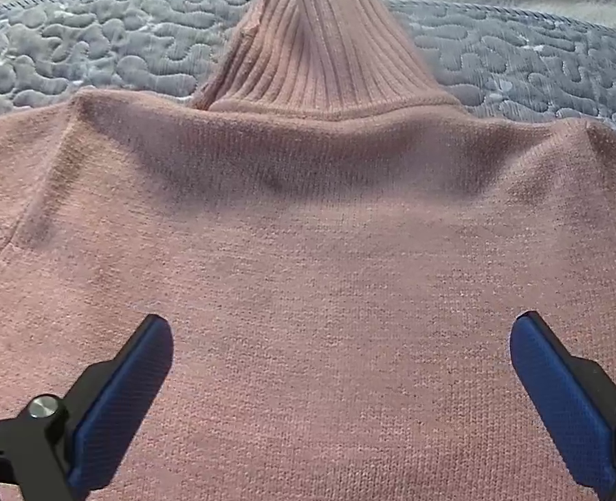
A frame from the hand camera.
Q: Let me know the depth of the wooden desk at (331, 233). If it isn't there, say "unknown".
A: unknown
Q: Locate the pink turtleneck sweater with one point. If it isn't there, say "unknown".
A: (313, 223)
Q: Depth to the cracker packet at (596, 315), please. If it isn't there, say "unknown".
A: unknown
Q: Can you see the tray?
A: no
